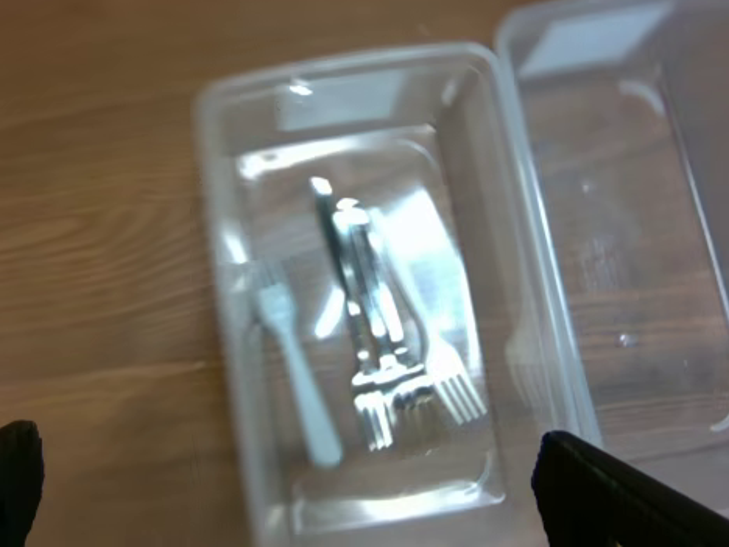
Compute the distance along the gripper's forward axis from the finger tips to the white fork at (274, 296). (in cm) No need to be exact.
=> Around 26 centimeters to go.
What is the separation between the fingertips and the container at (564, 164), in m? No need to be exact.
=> 0.39 meters away.
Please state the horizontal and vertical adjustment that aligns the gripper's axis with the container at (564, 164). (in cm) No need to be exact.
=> To center the container at (564, 164) on the tool axis, the gripper moves 21 centimeters right and 3 centimeters down.
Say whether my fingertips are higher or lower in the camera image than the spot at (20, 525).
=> In the camera image, the fingertips appear higher than the spot at (20, 525).
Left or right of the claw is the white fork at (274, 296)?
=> For the white fork at (274, 296), it's left.
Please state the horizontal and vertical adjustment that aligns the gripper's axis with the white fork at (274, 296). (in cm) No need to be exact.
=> It's 1 centimeter to the left and 11 centimeters down.
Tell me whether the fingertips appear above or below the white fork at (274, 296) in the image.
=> The fingertips appear below the white fork at (274, 296) in the image.
